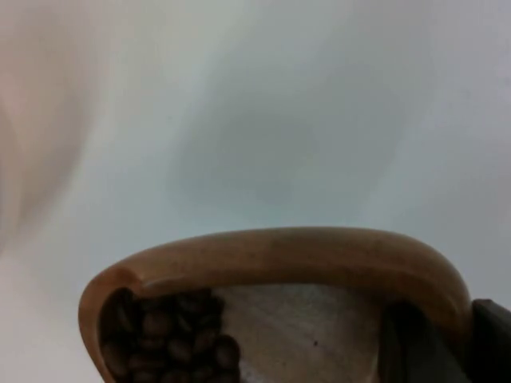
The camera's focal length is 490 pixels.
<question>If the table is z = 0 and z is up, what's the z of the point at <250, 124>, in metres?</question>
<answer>0.000</answer>
